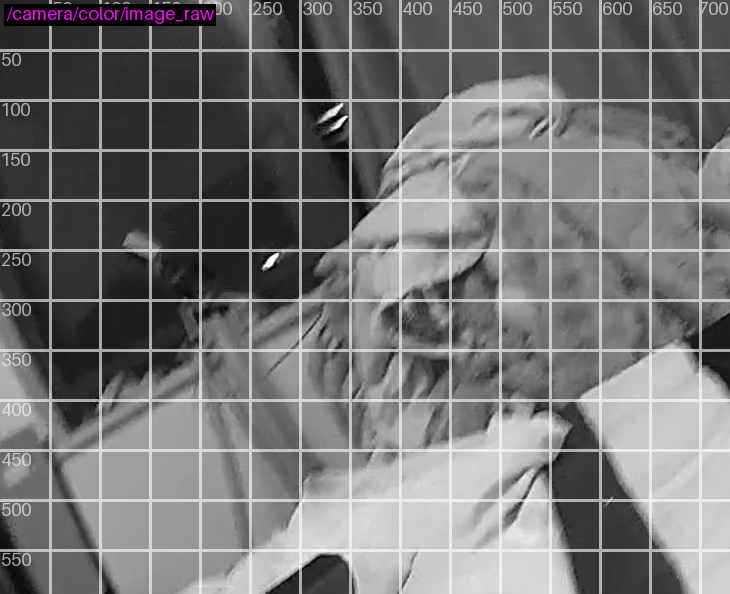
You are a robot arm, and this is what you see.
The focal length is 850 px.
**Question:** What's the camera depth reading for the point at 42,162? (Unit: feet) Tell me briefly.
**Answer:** 6.7 feet.

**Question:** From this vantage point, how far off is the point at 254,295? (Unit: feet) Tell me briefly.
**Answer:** Depth: 6.6 feet.

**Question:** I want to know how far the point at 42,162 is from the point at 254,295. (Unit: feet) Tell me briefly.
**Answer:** Best guess: 2.2 feet.

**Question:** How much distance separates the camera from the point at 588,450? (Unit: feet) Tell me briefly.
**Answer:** 2.3 feet.

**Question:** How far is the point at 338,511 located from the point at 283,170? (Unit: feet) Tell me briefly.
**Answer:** About 4.5 feet, straight-line.

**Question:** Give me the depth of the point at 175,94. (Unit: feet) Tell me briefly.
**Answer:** About 6.7 feet from the camera.

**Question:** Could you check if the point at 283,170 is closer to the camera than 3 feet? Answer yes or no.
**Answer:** No.

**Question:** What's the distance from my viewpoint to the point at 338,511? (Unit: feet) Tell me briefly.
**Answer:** 2.5 feet, roughly.

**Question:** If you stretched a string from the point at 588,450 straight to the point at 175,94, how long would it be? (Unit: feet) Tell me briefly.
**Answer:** Roughly 5.3 feet in a straight line.

